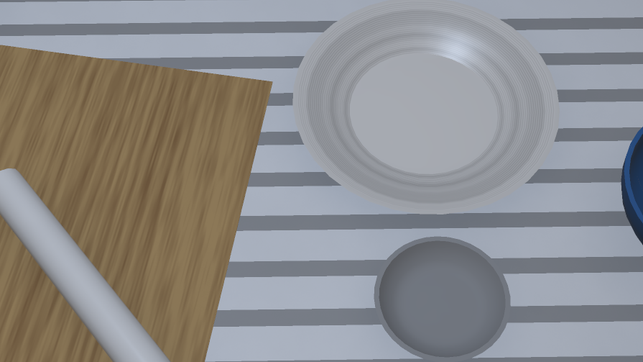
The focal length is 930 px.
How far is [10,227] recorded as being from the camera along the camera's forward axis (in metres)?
0.566

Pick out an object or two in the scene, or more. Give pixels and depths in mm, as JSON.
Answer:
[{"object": "bowl", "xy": [442, 299], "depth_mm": 553}]

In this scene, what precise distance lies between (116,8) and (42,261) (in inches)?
8.51

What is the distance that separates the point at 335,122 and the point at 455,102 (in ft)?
0.276

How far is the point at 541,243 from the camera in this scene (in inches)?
22.69

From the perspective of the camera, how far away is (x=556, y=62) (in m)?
0.650

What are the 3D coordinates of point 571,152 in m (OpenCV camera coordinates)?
(0.165, -0.019, 0.611)

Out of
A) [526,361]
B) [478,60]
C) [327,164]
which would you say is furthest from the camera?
[478,60]

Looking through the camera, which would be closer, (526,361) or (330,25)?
(526,361)

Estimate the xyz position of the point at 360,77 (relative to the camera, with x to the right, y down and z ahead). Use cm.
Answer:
(2.7, -7.1, 63.8)

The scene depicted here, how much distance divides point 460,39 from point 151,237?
0.253 meters

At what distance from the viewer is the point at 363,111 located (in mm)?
623

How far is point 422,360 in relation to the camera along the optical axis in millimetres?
537

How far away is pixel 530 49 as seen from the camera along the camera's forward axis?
63.2 centimetres

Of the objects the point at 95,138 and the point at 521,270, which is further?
the point at 95,138

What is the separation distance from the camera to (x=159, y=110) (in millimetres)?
629

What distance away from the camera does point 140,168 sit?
0.605m

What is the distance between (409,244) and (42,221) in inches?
8.73
